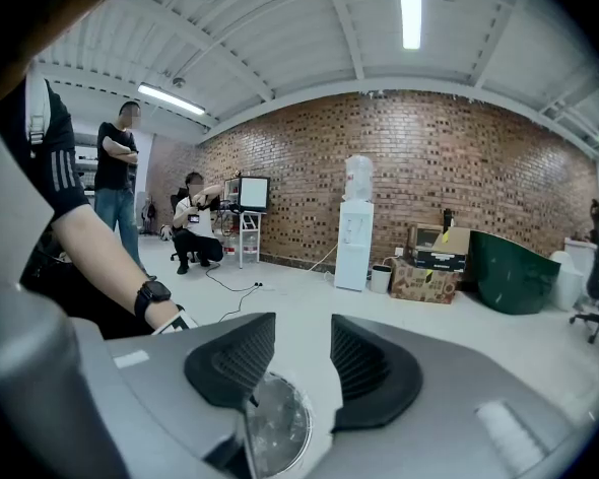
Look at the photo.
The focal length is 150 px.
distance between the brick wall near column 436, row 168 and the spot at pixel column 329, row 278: 6 feet
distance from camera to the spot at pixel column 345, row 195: 5 feet
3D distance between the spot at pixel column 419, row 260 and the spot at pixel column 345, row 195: 3 feet
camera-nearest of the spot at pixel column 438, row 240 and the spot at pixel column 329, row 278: the spot at pixel column 438, row 240
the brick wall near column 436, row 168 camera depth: 4 feet
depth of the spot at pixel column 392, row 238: 5 feet
